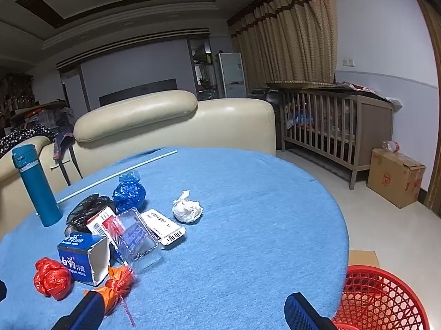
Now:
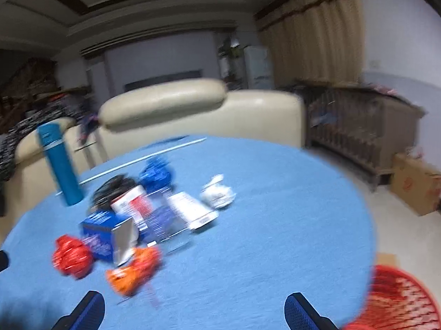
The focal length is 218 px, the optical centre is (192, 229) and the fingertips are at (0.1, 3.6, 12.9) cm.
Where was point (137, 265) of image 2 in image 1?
[112, 284]
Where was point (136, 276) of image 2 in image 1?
[112, 295]
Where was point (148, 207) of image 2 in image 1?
[120, 227]
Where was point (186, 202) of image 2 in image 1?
[156, 220]
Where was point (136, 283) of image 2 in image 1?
[113, 302]
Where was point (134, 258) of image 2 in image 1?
[109, 277]
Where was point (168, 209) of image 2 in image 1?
[140, 227]
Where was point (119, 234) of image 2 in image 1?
[94, 255]
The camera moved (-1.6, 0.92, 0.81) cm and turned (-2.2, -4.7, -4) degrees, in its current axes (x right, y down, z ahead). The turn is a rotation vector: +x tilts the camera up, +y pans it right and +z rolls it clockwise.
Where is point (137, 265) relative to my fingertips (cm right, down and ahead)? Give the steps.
Match in image 1: (112, 284)
Lens distortion: small
Without the rotation = (112, 284) rotated by (2.2, 4.7, 4) degrees = (129, 269)
Shift in x = 129 − 137 = -8 px, too small to triangulate
Depth ≈ 25.1 cm
Right of the camera ≈ -6.6 cm
Down from the camera ≈ 4.3 cm
Offset = (right, down, depth) − fingertips = (-6.6, 4.3, 25.1) − (0.1, 3.6, 12.9) = (-6.7, 0.7, 12.2) cm
Between the fingers? no
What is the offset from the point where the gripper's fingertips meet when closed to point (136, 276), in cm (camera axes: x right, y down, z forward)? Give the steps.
Match in image 1: (112, 295)
Lens distortion: small
Without the rotation = (112, 295) rotated by (2.2, 4.7, 4) degrees = (129, 279)
Shift in x = 129 − 136 = -7 px, too small to triangulate
Depth ≈ 24.4 cm
Right of the camera ≈ -6.6 cm
Down from the camera ≈ 5.5 cm
Offset = (right, down, depth) − fingertips = (-6.6, 5.5, 24.4) − (0.1, 3.6, 12.9) = (-6.7, 1.9, 11.5) cm
Between the fingers? no
